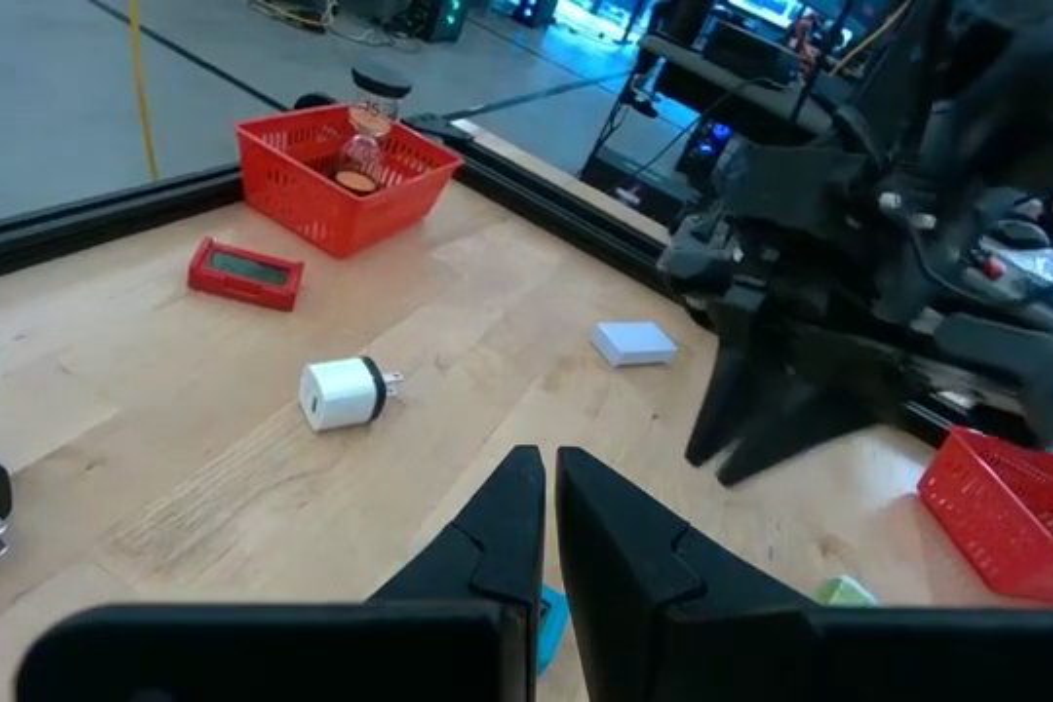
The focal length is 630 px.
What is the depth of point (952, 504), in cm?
44.6
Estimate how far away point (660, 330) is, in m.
0.501
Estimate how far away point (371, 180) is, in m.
0.522
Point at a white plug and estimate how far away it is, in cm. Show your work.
Position in the image: (348, 389)
Endpoints: (346, 360), (356, 423)
Size in pixels = sqrt((356 - 346)**2 + (423 - 360)**2) = 64 px
Physical size ~ 3.2 cm
Distance = focal length * physical size / size in pixels = 630 * 3.2 / 64 = 31.5 cm
